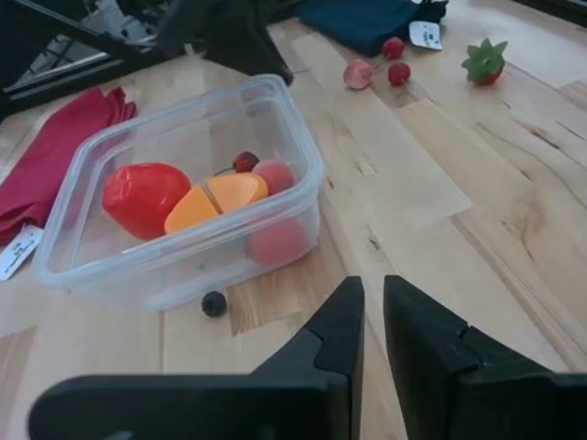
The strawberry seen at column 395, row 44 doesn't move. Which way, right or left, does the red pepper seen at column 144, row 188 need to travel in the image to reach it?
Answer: right
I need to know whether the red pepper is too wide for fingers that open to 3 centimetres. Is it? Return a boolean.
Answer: true
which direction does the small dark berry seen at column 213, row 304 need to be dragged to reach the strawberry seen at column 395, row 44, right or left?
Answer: right
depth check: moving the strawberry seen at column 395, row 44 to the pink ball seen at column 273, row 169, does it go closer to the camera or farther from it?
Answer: closer
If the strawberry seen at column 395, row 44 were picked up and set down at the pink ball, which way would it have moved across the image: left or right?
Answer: left
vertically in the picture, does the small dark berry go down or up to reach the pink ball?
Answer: up
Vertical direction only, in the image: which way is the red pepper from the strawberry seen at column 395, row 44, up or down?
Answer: down
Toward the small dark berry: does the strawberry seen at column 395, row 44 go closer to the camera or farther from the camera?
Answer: closer
